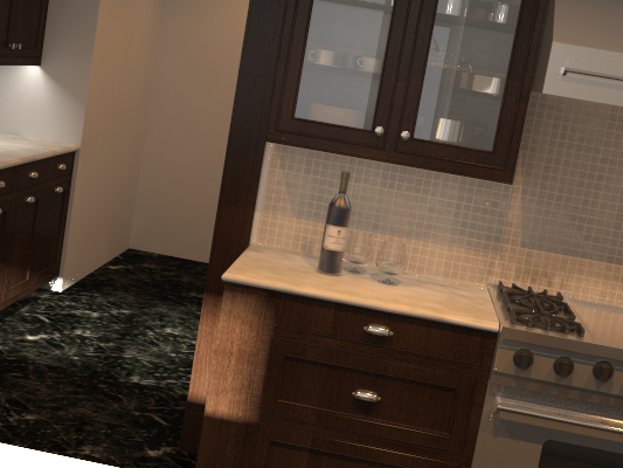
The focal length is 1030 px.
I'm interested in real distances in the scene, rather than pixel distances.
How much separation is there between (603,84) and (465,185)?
82 cm

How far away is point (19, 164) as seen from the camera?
17.0 feet

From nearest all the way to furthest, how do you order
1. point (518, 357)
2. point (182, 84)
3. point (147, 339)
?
1. point (518, 357)
2. point (147, 339)
3. point (182, 84)

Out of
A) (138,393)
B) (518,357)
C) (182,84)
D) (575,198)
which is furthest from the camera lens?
(182,84)

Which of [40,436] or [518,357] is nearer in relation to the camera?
[518,357]

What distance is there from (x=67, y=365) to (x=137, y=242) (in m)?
2.85

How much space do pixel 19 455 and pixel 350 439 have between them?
6.17 ft

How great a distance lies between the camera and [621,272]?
398cm

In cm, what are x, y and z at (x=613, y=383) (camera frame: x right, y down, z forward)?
(98, 48, 338)

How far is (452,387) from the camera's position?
3492mm

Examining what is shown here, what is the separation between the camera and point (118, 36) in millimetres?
6498

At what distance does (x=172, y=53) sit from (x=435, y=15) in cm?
425

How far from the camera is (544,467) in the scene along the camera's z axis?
11.5 feet

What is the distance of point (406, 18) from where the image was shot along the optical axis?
361 centimetres

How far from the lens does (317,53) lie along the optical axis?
3665 millimetres

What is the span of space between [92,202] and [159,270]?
33.8 inches

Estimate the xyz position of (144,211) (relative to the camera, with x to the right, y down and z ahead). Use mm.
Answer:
(-1262, -173, 7759)

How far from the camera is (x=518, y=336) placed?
337cm

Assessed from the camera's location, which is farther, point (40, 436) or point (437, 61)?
point (40, 436)

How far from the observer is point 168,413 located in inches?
182

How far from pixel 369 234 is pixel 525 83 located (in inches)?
30.8

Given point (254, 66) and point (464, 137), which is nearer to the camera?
point (464, 137)

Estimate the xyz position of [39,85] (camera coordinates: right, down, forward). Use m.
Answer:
(-1.63, -0.88, 6.10)
